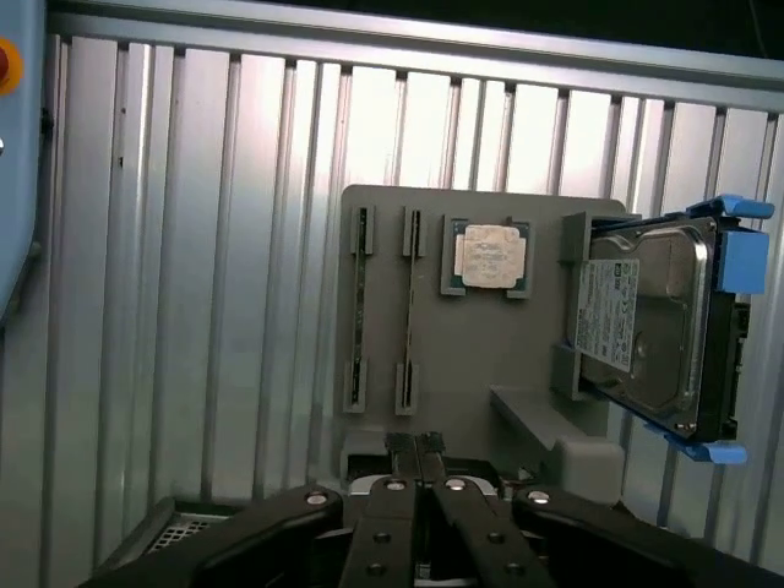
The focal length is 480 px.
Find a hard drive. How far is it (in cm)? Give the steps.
Pixel: (659, 333)
Opposite edges: (655, 423), (670, 217)
Size in the image = √((670 - 655)² + (423 - 217)²) = 207 px
Actual size ≈ 10.4 cm
Distance = focal length · actual size / size in the image = 480 · 10.4 / 207 = 24.1 cm
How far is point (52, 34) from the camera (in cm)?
34.1
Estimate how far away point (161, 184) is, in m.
0.347
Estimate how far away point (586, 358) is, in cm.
31.4
